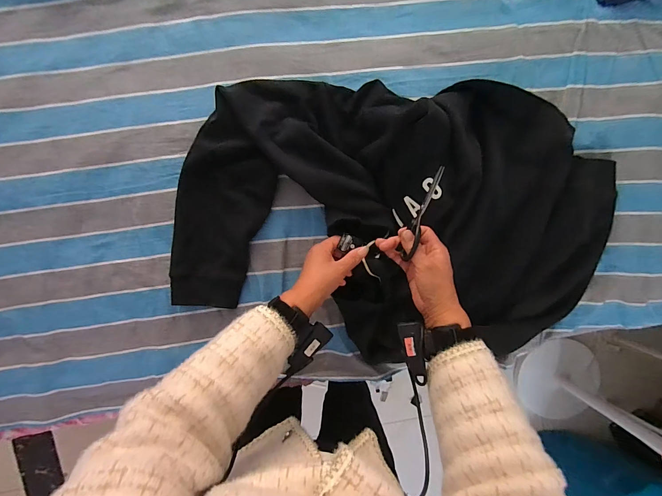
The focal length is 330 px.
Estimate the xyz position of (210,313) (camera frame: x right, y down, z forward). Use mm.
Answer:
(-213, 117, 574)

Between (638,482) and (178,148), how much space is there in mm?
1694

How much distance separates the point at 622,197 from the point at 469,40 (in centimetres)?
37.4

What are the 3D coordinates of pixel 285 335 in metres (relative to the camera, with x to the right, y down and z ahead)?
(-0.057, 0.109, 0.404)

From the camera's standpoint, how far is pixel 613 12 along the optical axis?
549 millimetres

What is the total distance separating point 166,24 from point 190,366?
0.538 m

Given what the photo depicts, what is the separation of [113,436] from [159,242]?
1.146 ft

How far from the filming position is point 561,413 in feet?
4.367

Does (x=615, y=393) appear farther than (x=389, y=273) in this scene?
Yes

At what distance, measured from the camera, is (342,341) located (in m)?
0.568

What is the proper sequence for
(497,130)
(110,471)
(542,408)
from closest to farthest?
(110,471), (497,130), (542,408)

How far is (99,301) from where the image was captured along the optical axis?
1.815ft

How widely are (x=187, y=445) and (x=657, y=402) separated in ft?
6.333

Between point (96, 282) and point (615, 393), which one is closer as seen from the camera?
point (96, 282)

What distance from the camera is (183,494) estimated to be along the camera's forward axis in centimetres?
26.2

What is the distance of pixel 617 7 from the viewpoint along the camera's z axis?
21.49 inches

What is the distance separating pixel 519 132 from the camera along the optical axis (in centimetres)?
52.5

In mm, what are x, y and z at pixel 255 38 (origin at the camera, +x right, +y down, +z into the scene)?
(-123, -341, 535)

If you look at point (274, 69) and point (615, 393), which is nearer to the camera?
point (274, 69)

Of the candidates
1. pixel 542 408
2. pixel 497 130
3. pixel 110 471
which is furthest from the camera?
pixel 542 408

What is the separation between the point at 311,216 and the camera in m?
0.568

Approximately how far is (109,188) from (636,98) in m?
0.885

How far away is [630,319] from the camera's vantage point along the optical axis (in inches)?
23.68
